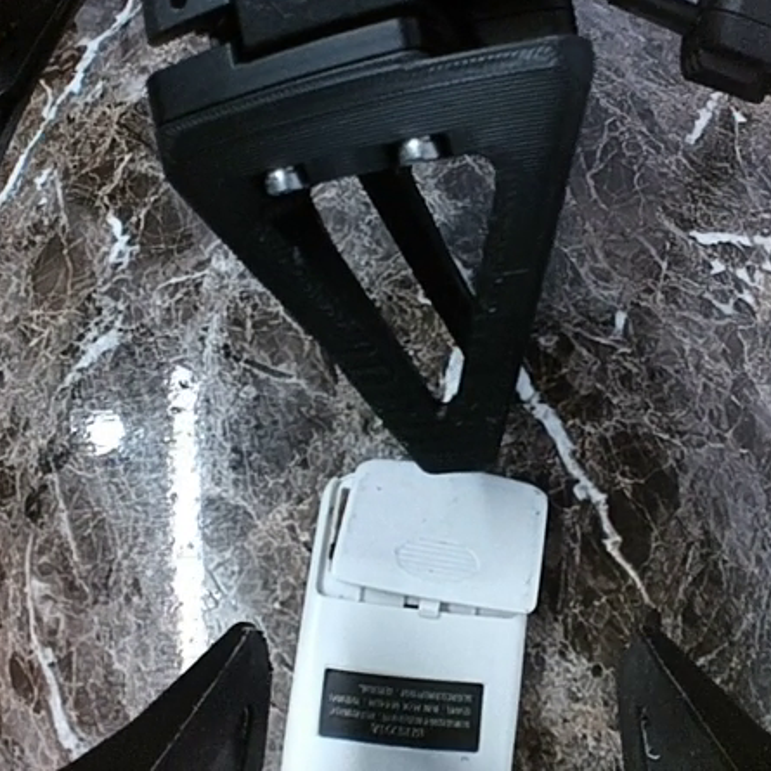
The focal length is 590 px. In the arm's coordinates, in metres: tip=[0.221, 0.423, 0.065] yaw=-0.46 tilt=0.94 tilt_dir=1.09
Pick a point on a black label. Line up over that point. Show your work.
Black label: at (366, 709)
Where the gripper would land: (441, 656)
Offset right in the picture ≈ -0.018 m
Offset up in the picture ≈ -0.013 m
Picture right, in the arm's axes = (cos(yaw), sin(yaw)) = (cos(-0.46), sin(-0.46)) = (0.896, -0.444)
Picture up, in the arm's axes = (-sin(yaw), cos(yaw)) = (0.444, 0.896)
Move = offset right × picture right + offset up × picture up = -0.018 × (0.896, -0.444) + (-0.013) × (0.444, 0.896) = (-0.022, -0.004) m
Target = tip + move = (0.221, 0.423) + (-0.022, -0.004) = (0.199, 0.419) m
Distance to move = √((-0.022)² + (-0.004)²) = 0.022 m
Lined up before the move (within 0.02 m)? 0.022 ≥ 0.02, so no
